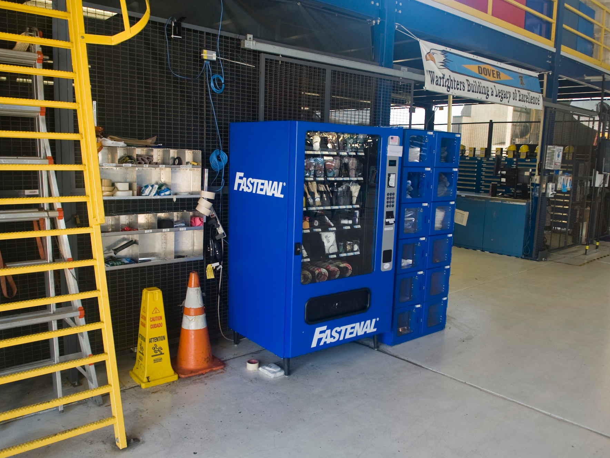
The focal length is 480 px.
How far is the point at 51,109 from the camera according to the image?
3574mm

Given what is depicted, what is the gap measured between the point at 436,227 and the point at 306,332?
2.02 meters

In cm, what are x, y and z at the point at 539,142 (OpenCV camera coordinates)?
(409, -150, 837)

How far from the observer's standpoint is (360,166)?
4427 mm

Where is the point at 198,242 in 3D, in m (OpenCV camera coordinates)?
(-0.95, 0.12, 4.35)

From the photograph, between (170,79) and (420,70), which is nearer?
(170,79)

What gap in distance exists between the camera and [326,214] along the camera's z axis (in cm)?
430

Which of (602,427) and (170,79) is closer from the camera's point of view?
(602,427)

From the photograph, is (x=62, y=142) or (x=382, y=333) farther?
(x=382, y=333)

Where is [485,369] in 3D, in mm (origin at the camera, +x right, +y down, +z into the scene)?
(1583, 1225, 4201)

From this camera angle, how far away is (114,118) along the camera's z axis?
12.5 feet

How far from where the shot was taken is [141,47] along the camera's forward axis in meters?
3.86

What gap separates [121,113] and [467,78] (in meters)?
4.61

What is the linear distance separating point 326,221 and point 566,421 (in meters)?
2.36

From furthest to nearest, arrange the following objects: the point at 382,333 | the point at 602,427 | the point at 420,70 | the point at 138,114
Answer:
the point at 420,70 > the point at 382,333 > the point at 138,114 > the point at 602,427

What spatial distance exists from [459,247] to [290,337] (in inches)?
264

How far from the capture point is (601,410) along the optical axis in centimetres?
354

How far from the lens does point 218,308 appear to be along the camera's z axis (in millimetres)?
4555

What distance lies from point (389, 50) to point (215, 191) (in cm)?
264

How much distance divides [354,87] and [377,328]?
2.52 meters

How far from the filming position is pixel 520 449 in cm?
304

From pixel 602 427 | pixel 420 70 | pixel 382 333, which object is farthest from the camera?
pixel 420 70

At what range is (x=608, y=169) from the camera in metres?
9.24
